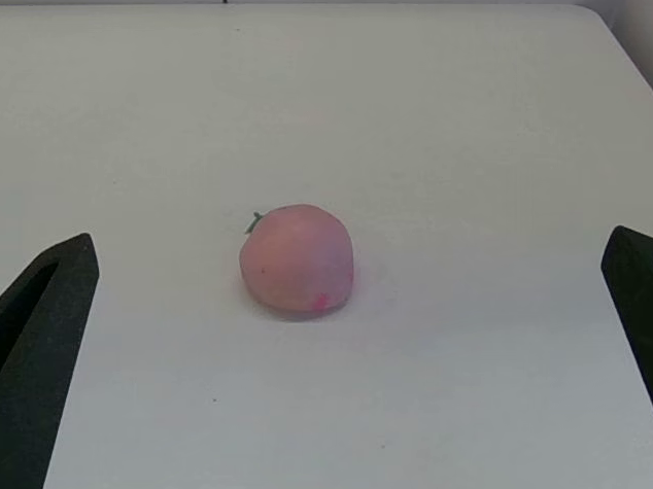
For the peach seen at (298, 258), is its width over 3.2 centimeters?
yes
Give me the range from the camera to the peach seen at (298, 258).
roughly 32.7 centimeters
